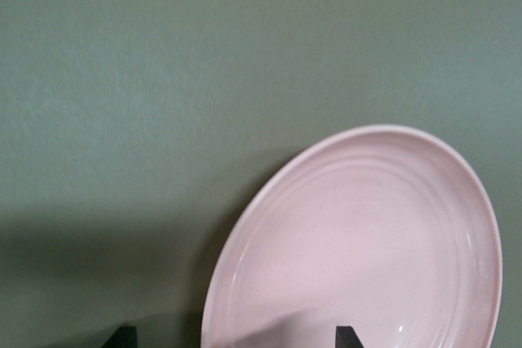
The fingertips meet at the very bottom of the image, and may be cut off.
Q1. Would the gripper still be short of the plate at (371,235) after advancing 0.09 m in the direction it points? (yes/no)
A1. No.

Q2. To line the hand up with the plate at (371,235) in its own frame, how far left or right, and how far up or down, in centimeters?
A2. right 7.7, up 4.2

